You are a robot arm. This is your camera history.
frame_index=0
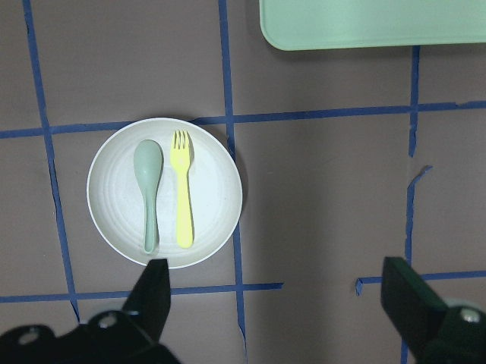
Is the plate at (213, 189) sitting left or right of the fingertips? left
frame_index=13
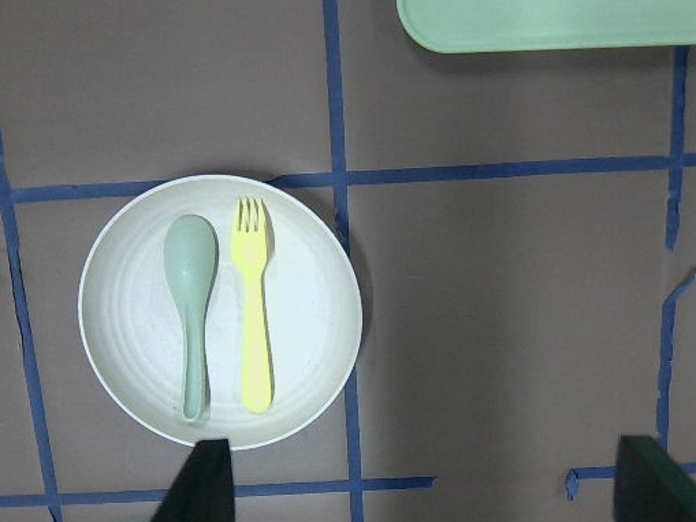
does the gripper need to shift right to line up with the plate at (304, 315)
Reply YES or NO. NO
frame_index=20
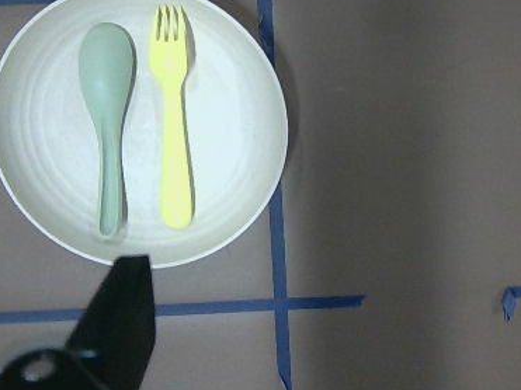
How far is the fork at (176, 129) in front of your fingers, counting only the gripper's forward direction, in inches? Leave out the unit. 11.4
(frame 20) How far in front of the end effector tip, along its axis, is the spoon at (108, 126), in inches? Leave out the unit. 11.5
